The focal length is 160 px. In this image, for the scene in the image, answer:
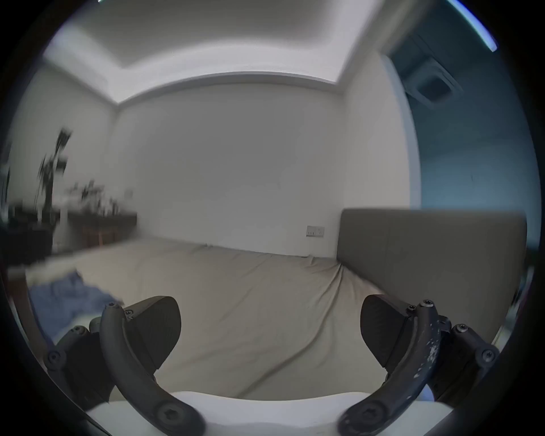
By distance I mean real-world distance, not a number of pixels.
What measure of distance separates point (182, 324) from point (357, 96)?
2013mm

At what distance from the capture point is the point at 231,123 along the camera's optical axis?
1436 mm

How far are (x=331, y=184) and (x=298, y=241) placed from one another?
0.636 meters

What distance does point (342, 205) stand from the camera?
150.3 centimetres

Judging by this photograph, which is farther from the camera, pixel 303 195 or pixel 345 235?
pixel 303 195

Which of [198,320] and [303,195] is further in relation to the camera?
[303,195]

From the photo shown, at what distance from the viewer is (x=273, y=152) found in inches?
57.62

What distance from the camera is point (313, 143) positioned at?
146.6 centimetres

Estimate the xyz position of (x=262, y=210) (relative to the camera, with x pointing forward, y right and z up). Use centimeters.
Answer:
(149.0, -9.5, 7.7)

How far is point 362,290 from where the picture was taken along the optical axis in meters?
0.825

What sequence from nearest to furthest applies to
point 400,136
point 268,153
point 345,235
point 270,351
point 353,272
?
point 270,351 → point 400,136 → point 353,272 → point 345,235 → point 268,153

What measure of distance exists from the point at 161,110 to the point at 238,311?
229.0 cm

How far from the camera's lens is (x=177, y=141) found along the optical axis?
4.679ft

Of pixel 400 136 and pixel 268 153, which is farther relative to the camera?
pixel 268 153

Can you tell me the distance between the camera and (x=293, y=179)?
1.482 meters

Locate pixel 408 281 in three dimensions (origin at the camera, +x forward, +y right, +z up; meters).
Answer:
(0.548, 0.647, -0.299)

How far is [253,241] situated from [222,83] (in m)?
1.825

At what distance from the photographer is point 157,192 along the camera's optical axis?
4.757 ft

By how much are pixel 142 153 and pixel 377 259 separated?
250.1 centimetres

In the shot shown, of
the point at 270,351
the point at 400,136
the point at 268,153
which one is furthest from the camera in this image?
the point at 268,153

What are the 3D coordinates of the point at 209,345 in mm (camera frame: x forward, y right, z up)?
(358, -188, -380)

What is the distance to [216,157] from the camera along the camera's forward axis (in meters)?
1.452

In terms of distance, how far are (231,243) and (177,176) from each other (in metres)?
0.893
